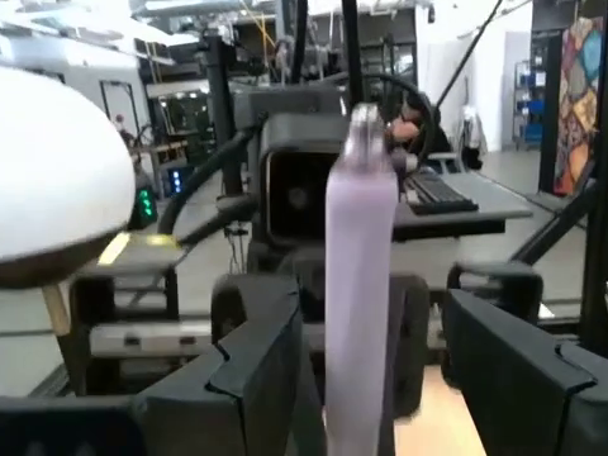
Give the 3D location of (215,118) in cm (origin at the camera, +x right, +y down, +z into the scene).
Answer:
(-22.4, -28.1, 107.2)

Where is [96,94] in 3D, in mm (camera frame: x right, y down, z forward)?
(-2465, -1596, 5064)

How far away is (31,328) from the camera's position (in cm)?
278.3

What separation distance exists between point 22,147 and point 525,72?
5514mm

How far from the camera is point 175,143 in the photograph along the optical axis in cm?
531.2

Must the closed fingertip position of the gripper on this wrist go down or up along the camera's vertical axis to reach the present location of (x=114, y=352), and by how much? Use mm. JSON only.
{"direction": "down", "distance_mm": 27}

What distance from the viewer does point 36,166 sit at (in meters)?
0.35

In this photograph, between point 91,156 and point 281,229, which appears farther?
point 91,156

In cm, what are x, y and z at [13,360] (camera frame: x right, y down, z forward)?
(-163.9, 74.9, 240.8)

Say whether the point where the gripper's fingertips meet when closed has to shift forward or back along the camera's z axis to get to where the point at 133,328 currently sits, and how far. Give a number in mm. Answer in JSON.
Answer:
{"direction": "forward", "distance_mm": 55}

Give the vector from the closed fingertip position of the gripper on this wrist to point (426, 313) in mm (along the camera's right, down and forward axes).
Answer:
(28, 12, 41)

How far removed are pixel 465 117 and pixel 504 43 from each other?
171.4 centimetres

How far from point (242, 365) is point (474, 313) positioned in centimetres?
5.0

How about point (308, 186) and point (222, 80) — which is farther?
point (222, 80)

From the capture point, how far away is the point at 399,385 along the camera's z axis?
15.3 centimetres

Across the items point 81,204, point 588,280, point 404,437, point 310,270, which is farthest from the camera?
point 588,280

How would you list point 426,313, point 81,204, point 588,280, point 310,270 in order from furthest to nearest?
point 588,280 > point 81,204 > point 310,270 > point 426,313

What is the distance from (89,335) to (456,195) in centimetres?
107.1

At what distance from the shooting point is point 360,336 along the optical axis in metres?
0.09

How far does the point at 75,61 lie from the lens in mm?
4963

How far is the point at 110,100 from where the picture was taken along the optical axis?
16.712 feet

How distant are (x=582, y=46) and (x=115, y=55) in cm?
490.8

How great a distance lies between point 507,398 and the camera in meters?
0.07

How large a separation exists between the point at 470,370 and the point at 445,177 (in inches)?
55.61

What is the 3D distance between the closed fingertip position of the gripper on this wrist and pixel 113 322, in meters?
0.11

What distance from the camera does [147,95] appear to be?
512.0 centimetres

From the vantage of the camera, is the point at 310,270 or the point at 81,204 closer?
the point at 310,270
